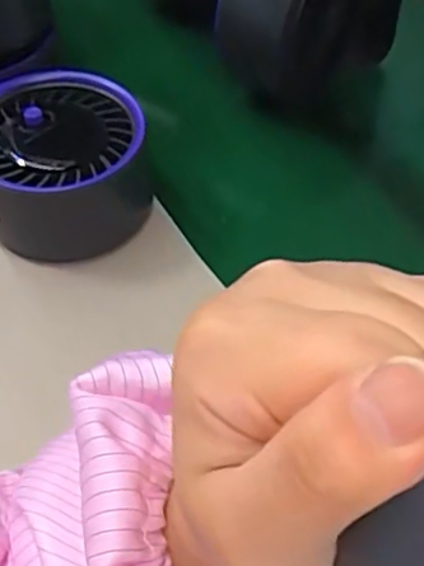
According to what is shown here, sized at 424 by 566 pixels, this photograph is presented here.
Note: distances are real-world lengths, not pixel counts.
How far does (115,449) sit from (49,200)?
1.237 ft

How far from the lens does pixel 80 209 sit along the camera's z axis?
548 mm

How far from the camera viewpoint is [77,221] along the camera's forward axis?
557 millimetres

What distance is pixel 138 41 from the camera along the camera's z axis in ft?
2.782

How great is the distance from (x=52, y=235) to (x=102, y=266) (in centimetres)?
4.8

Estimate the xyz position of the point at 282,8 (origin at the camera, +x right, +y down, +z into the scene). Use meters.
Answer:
(0.059, -0.222, 0.655)

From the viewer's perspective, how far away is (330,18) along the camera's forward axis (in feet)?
2.227

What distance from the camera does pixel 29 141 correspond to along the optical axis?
0.583 m

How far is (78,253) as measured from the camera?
1.917ft

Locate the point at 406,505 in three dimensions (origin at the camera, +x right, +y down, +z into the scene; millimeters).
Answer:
(32, 37, 112)

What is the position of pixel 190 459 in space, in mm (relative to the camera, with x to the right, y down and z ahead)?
(-4, 36, 140)

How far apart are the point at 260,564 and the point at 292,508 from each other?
20 mm

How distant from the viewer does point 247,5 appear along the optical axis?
0.677 metres

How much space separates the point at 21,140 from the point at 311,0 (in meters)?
0.262

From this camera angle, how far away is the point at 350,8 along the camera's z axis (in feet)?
2.274

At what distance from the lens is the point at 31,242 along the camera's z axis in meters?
0.580
